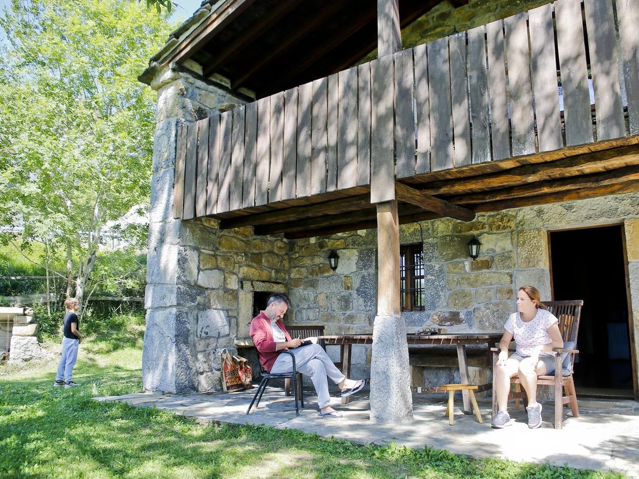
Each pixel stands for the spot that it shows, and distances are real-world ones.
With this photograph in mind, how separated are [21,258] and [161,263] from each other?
382 inches

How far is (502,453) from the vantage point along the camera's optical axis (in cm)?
308

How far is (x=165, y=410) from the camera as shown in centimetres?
468

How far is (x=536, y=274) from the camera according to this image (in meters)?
5.63

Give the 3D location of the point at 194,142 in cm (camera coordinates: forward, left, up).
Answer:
(613, 152, 118)

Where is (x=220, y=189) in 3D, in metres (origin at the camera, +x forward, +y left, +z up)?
(5.77, 1.13, 0.57)

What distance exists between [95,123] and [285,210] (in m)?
8.07

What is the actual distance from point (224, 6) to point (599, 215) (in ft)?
15.5

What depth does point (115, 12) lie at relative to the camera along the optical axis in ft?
42.9

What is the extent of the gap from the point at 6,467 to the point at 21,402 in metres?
2.68

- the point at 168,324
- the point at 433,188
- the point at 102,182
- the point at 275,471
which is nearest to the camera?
the point at 275,471

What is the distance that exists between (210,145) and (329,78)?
1.78 meters

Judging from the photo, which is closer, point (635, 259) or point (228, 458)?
point (228, 458)

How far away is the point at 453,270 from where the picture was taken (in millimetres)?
6232

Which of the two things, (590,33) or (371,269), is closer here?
(590,33)

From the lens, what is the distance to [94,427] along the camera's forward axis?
13.4 ft

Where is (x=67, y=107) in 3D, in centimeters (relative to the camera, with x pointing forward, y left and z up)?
(1178, 588, 309)

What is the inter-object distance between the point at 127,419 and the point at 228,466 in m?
1.78

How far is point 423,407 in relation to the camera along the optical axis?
4.81 metres

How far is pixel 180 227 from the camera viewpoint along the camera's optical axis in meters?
6.10

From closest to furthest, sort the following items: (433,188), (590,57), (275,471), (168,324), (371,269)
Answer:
(275,471) → (590,57) → (433,188) → (168,324) → (371,269)

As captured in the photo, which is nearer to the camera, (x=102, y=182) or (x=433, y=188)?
(x=433, y=188)

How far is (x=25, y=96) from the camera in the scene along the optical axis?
11009 mm
